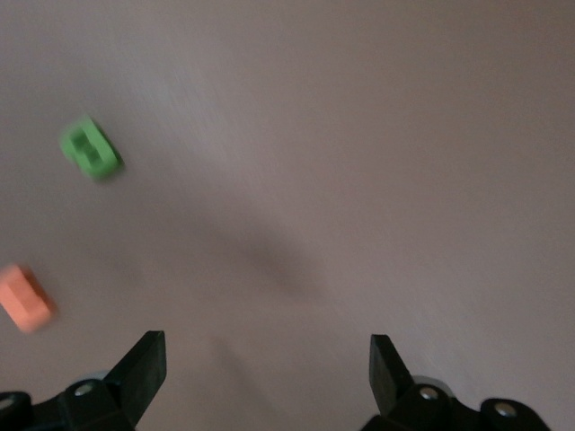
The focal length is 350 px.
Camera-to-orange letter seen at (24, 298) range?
about 0.202 m

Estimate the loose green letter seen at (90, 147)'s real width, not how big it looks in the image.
about 0.025 m

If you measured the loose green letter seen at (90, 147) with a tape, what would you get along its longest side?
about 0.038 m

